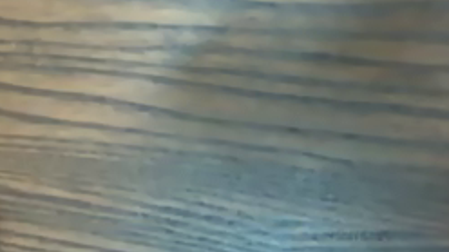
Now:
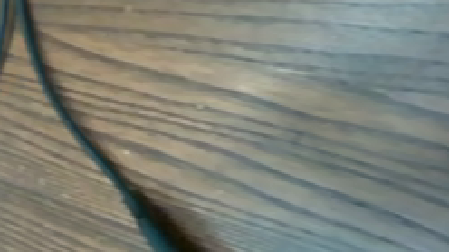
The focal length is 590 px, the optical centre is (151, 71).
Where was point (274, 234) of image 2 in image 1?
[33, 150]
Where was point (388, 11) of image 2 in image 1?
out of view
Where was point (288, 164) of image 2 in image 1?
[29, 76]
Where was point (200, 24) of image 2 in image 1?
out of view
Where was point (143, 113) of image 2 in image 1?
out of view
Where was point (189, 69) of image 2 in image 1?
out of view
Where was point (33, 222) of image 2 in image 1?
out of view
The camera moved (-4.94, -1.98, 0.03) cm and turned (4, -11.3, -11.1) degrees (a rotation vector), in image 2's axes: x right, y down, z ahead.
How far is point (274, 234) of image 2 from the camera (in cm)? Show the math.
In image 1: (33, 150)
Lens distortion: small
With the camera's turn undone = (33, 150) rotated by (-4, 11.3, 11.1) degrees = (133, 177)
Shift in x = 133 − 274 = -141 px
Pixels from centre = 133 − 151 = -18 px
Depth = (focal length × move right − pixels from centre × move ahead) ÷ shift = (590 × (-4.94) − (-18) × 0.03) ÷ (-141) = (-2914.6 − (-0.54)) ÷ (-141) = -2914.06 ÷ (-141) = 20.7 cm
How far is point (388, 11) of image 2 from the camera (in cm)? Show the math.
In image 1: out of view, so can't triangulate
Depth by eye ≈ 17.8 cm
